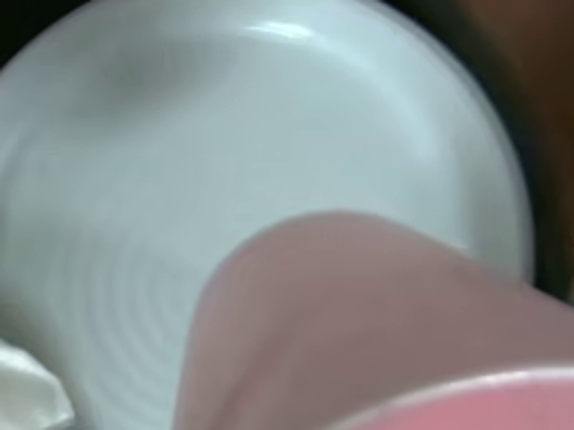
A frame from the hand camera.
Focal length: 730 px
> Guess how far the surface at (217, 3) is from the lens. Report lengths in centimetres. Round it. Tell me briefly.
21 cm from the camera.
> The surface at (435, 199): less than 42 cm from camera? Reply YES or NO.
YES
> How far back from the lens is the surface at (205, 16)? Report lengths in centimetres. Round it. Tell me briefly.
21 cm from the camera.
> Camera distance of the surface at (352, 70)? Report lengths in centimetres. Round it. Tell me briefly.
It's about 23 cm away.
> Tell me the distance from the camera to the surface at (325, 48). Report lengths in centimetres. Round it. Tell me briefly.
Estimated at 22 cm.
